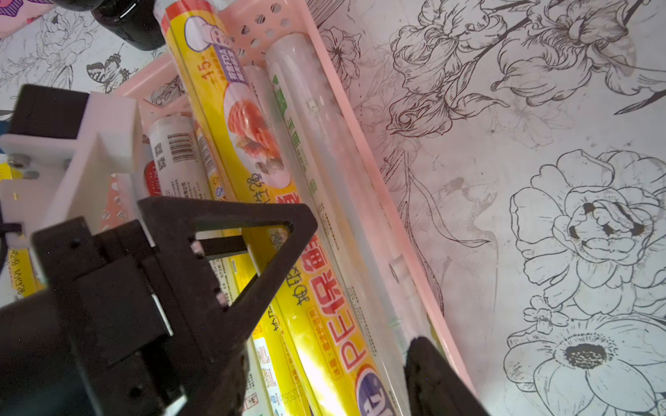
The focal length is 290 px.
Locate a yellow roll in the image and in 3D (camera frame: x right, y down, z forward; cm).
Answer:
(317,353), at (-0.9, 7.2, 15.8)

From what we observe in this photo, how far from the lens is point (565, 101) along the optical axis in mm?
212

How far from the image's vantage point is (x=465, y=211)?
227 millimetres

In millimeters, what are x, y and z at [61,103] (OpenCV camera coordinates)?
(-125, -45, 128)

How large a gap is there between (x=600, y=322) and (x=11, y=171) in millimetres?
340

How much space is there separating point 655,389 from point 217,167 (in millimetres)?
303

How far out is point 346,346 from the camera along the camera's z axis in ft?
0.525

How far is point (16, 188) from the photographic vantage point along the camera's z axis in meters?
0.121

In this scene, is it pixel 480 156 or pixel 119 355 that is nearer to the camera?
pixel 119 355

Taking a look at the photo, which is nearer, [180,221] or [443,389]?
[443,389]

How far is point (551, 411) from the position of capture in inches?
7.96

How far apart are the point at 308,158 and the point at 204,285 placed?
5.28 inches

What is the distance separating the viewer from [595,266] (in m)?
0.200

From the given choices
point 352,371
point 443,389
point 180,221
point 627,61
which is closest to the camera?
point 443,389

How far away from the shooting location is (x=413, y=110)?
24.5 centimetres

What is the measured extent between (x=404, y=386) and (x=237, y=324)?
5.12 inches

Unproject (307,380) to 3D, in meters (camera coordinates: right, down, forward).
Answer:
(-0.014, 0.088, 0.162)

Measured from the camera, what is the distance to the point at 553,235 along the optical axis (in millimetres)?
209
